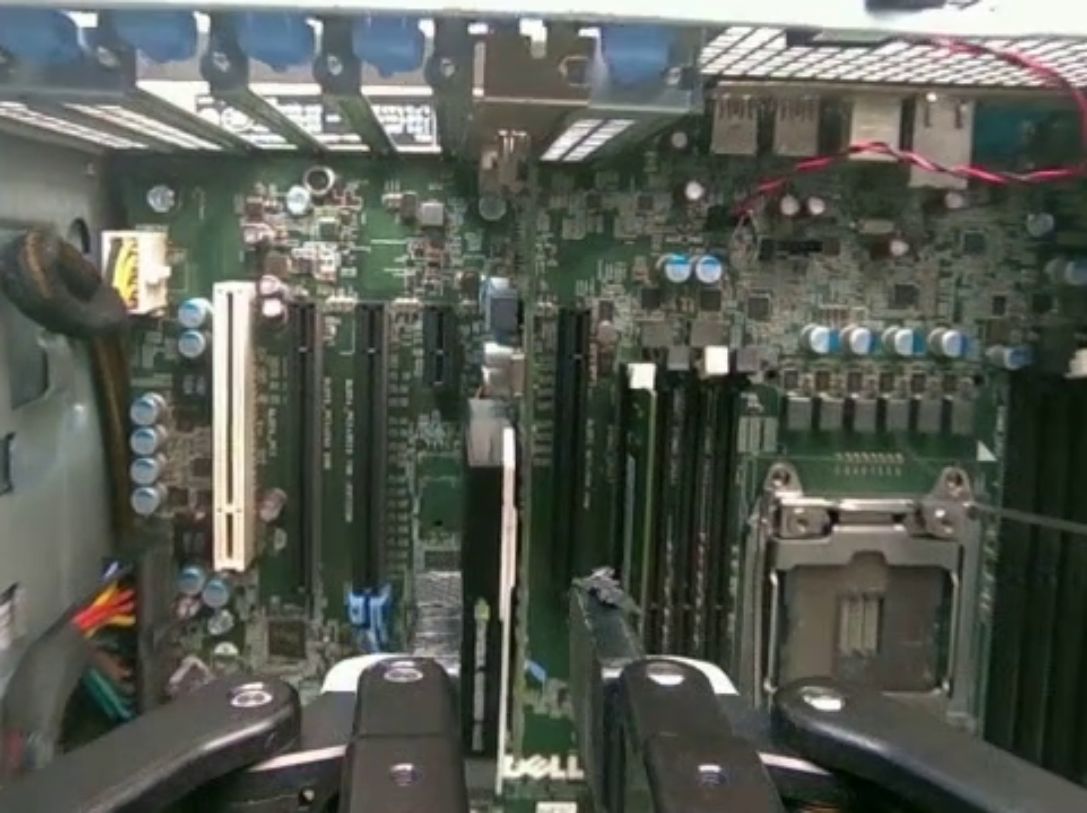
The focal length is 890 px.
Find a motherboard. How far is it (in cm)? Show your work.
Pixel: (692, 371)
Edge pixels: (145, 521), (1008, 430)
Apparent size = √((1008 − 145)² + (521 − 430)²) = 868 px
True size ≈ 27.3 cm
Distance from the camera = focal length × true size / apparent size = 890 × 27.3 / 868 = 28.0 cm
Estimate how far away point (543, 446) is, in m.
0.275
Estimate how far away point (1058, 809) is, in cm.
8.0
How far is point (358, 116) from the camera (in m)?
0.188
